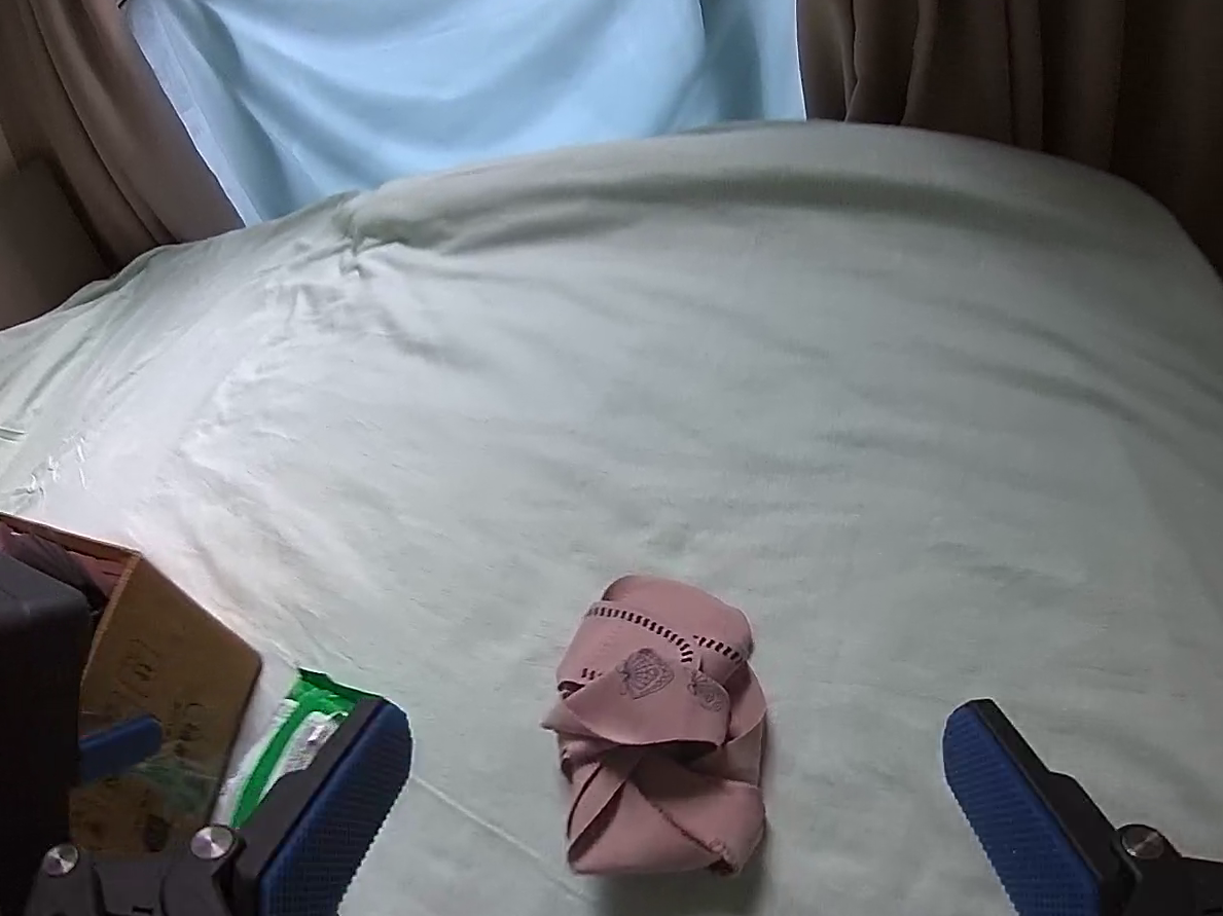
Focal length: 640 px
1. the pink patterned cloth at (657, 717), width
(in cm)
Probably around 7.3 centimetres.
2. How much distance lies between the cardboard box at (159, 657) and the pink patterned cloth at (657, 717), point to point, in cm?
About 21.5 centimetres.
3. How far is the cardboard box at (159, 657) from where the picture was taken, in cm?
That's 20.4 centimetres.
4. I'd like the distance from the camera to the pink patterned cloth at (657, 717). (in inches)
Estimated at 7.3 inches.
